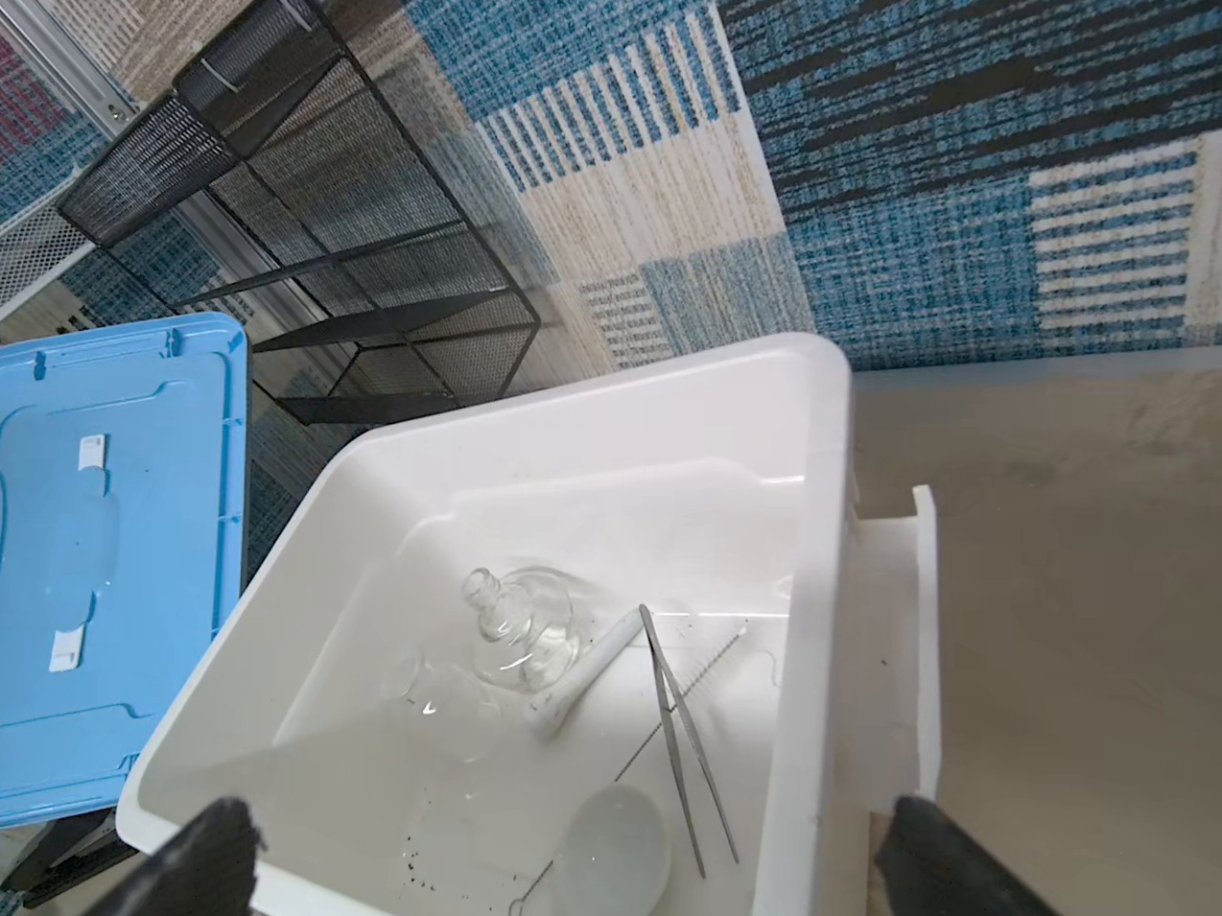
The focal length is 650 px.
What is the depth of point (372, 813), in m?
0.40
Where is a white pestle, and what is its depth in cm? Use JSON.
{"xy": [546, 710], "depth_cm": 40.9}
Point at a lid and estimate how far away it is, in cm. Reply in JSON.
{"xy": [66, 582], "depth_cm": 45.8}
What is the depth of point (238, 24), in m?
0.47
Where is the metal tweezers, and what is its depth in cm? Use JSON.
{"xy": [661, 666], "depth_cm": 39.9}
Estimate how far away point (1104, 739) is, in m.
0.28
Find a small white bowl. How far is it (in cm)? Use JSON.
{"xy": [616, 846], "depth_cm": 34.1}
